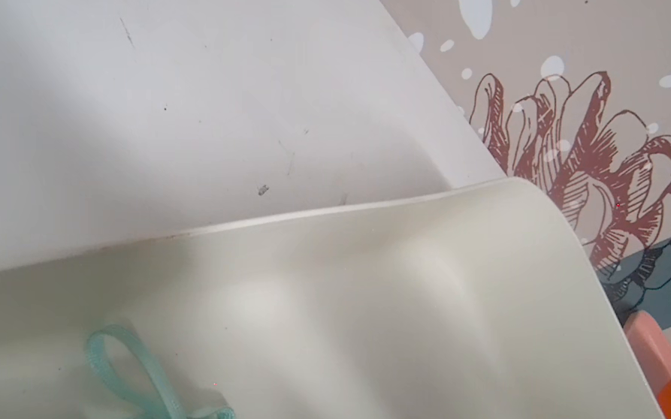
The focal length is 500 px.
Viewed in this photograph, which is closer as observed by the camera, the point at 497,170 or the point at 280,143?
the point at 280,143

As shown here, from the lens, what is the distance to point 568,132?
1.798ft

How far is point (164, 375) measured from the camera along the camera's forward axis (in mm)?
186

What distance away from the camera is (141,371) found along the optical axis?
182 millimetres

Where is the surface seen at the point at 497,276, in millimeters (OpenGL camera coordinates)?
(98, -43, -360)

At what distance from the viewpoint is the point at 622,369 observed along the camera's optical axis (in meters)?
0.322

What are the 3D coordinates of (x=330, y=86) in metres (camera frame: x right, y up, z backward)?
(-0.008, 0.080, -0.376)

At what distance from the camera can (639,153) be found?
1.777 ft

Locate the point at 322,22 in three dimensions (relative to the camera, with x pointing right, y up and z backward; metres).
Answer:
(-0.015, 0.131, -0.405)

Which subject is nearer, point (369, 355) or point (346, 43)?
point (369, 355)

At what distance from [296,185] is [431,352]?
126 millimetres

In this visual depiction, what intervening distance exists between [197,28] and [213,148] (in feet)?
0.259

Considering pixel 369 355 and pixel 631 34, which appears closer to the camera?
pixel 369 355

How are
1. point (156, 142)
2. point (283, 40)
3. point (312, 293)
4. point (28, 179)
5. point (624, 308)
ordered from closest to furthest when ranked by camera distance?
point (28, 179) < point (156, 142) < point (312, 293) < point (283, 40) < point (624, 308)

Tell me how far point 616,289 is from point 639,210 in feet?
0.277

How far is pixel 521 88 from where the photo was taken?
541 millimetres

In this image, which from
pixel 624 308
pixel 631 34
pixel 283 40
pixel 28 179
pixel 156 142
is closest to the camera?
pixel 28 179

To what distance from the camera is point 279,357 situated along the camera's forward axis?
0.774 feet

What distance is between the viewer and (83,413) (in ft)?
0.524

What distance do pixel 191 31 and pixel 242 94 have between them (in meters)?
0.045

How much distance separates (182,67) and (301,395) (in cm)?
17.6

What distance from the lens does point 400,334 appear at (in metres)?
0.310

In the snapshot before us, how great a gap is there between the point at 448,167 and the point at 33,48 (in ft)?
1.071
